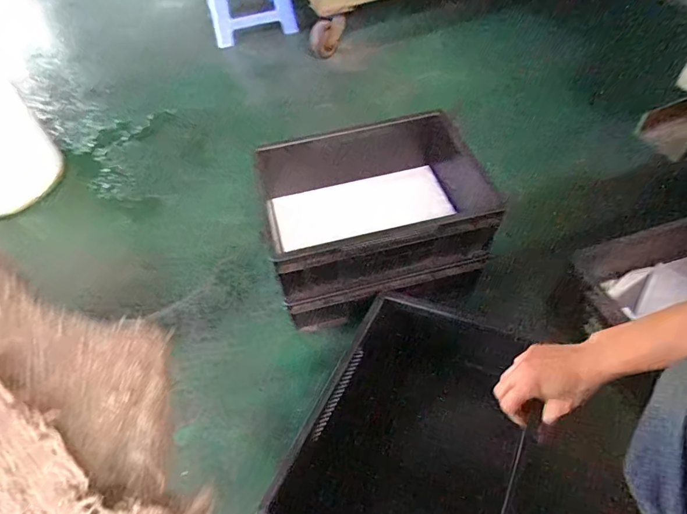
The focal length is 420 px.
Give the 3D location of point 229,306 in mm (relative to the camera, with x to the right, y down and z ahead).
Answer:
(-209, 90, 776)

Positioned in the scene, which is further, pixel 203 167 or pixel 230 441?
pixel 203 167

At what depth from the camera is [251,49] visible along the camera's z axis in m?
1.392

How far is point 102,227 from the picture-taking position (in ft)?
3.129

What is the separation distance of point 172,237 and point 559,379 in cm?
77.9

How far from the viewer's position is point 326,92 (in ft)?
4.659

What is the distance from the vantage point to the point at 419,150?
2.514 ft

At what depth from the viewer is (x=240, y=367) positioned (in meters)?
0.715

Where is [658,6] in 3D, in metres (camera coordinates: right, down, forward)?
(0.338, -0.269, 0.454)

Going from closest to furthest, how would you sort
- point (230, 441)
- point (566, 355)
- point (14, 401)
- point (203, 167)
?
point (14, 401)
point (566, 355)
point (230, 441)
point (203, 167)

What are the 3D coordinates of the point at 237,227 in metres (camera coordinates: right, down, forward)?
(-0.226, -0.064, 0.898)

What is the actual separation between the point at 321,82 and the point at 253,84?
254 millimetres

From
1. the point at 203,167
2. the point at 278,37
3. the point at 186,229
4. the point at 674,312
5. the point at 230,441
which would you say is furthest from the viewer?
the point at 278,37

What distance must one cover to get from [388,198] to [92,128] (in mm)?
847

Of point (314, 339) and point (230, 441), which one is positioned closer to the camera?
point (230, 441)

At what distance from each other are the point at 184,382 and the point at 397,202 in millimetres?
489

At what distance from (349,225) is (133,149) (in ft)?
2.112

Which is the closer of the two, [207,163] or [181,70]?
[207,163]

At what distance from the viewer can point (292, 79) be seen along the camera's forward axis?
4.732ft

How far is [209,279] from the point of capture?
2.653 ft

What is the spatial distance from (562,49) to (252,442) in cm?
65.7

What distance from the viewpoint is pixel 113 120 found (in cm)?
113.4

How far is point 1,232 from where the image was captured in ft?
3.128
